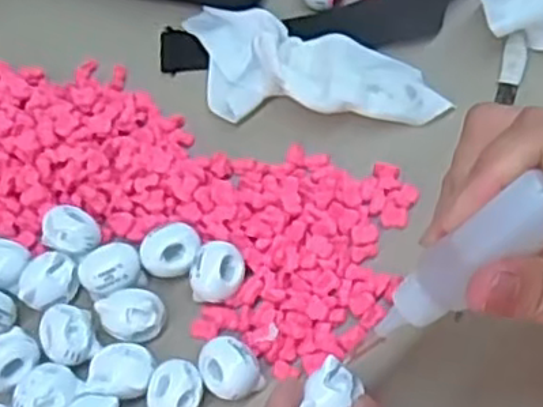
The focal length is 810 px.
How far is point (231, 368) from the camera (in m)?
0.316
